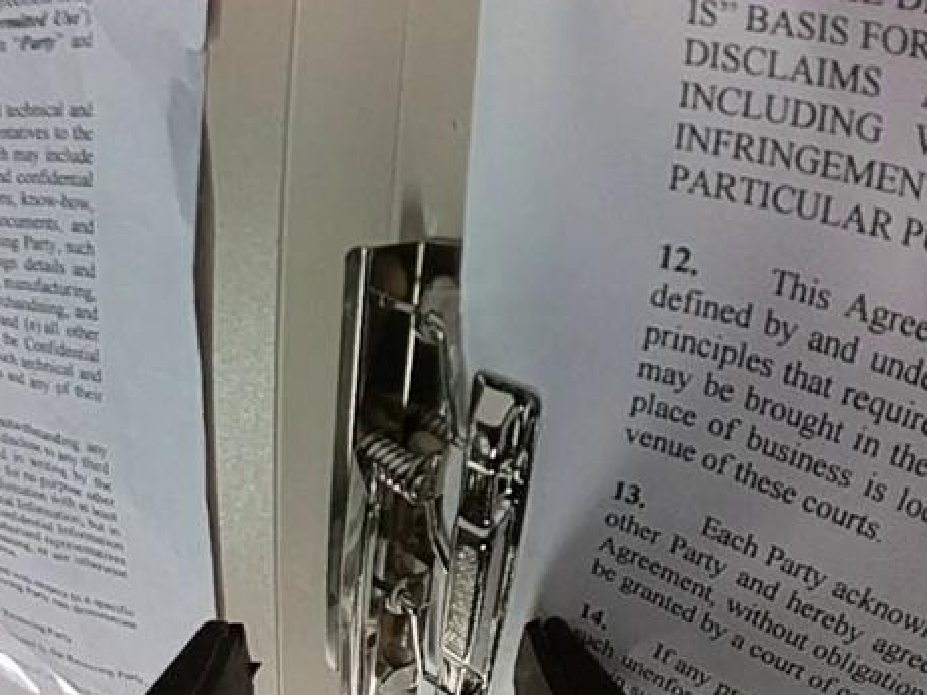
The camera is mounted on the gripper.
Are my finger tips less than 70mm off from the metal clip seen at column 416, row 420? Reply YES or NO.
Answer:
YES
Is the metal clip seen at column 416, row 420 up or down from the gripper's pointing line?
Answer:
up
